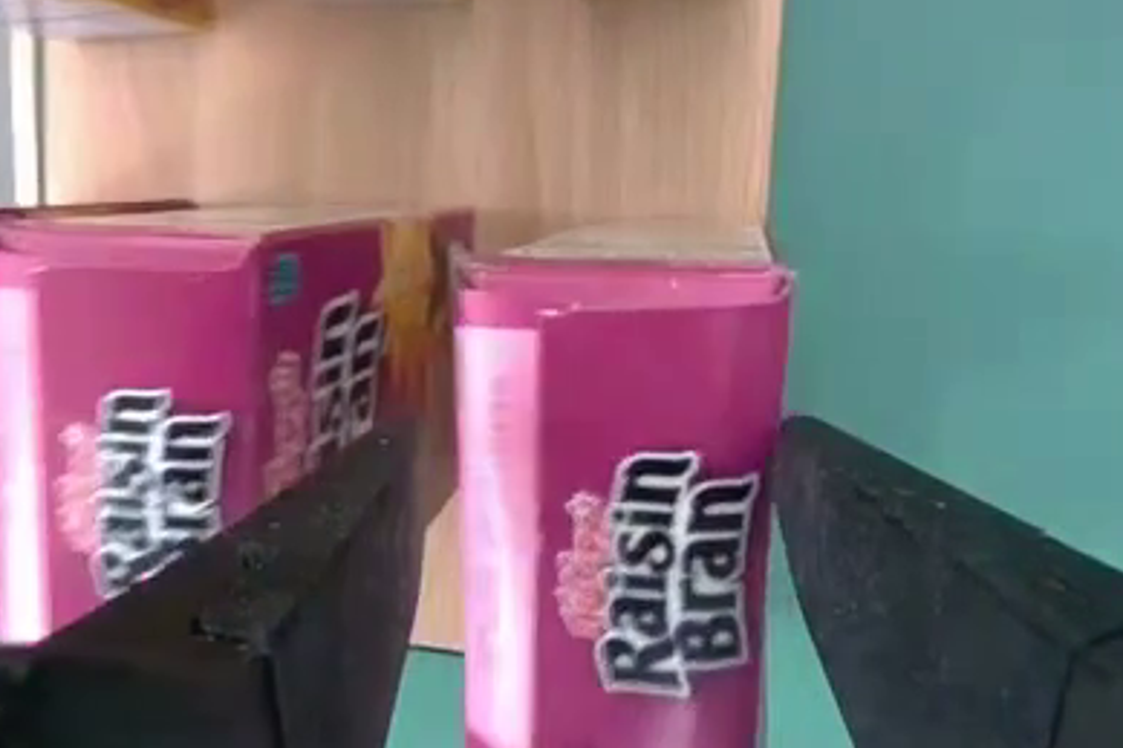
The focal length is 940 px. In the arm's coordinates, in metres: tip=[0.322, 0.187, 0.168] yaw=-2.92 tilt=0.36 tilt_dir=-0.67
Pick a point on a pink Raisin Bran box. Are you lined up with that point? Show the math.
Pink Raisin Bran box: at (622, 322)
Where the gripper would land: (605, 455)
Gap right in the image ~ 0.003 m
Gap up in the image ~ 0.016 m
Image right, in the arm's axes = (cos(yaw), sin(yaw)) = (cos(-2.92), sin(-2.92)) = (-0.976, -0.220)
Image up, in the arm's axes = (-sin(yaw), cos(yaw)) = (0.220, -0.976)
Move = gap right * image right + gap up * image up = 0.003 * (-0.976, -0.220) + 0.016 * (0.220, -0.976) = (0.001, -0.016) m
Goal = tip + move = (0.322, 0.187) + (0.001, -0.016) = (0.323, 0.171) m
Distance to move = sqrt(0.001**2 + (-0.016)**2) = 0.016 m
Lined up (within 0.02 m)? 0.016 < 0.02, so yes
